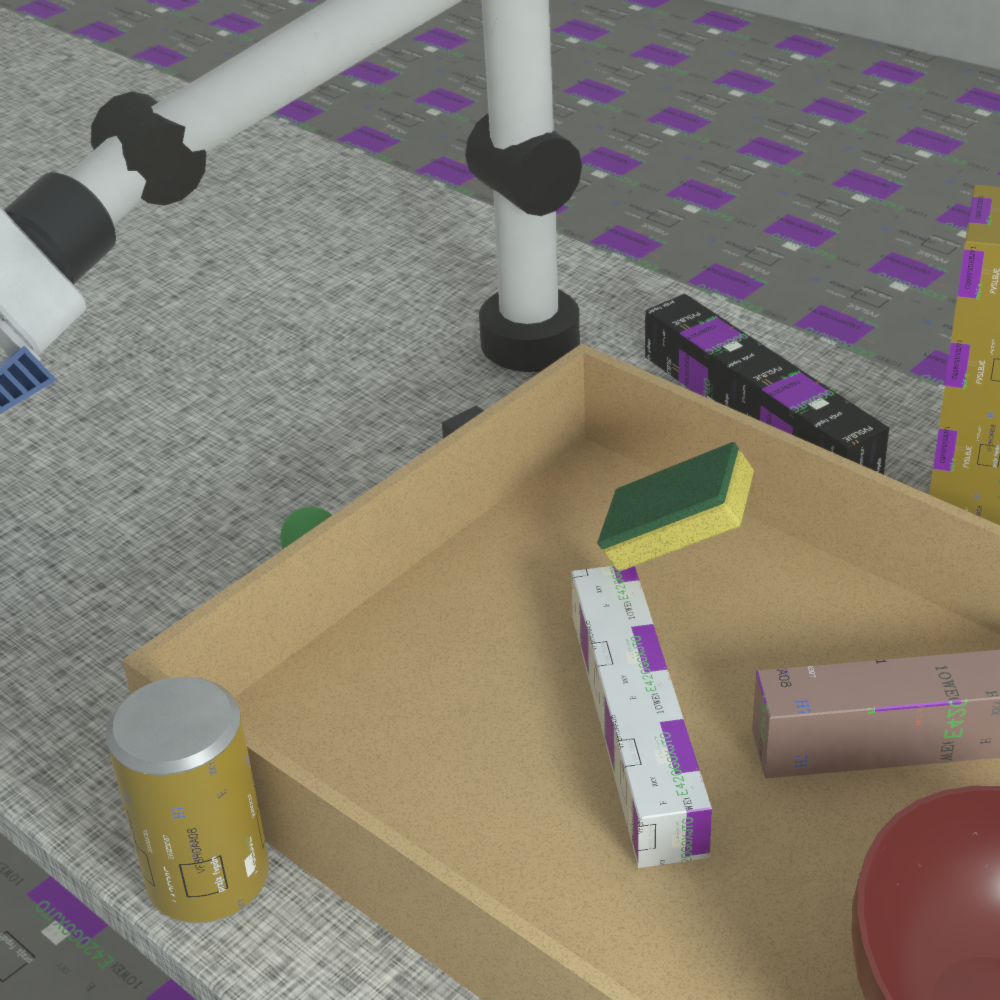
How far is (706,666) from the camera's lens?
1.033 m

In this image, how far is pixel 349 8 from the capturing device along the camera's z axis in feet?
3.668

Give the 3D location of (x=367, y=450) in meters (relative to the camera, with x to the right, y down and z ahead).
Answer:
(-0.094, -0.035, 1.222)

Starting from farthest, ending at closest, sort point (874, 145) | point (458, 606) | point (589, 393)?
point (874, 145), point (589, 393), point (458, 606)

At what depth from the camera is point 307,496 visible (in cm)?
118.4

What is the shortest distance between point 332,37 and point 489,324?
0.833 ft

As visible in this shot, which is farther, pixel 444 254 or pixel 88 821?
pixel 444 254

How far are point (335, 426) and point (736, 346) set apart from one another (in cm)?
29.3

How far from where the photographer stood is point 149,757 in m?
0.831

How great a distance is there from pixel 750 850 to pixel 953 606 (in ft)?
0.762

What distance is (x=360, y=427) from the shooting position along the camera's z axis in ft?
4.081

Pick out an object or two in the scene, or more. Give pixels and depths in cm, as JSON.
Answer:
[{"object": "can", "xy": [189, 798], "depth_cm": 84.1}]

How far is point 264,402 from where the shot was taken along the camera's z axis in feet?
4.180

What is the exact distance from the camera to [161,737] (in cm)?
84.1

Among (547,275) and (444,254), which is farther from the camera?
(444,254)

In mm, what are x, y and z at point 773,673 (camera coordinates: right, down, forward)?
(151, 96, 957)

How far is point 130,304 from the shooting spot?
1.390 metres

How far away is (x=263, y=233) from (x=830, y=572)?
62.0cm
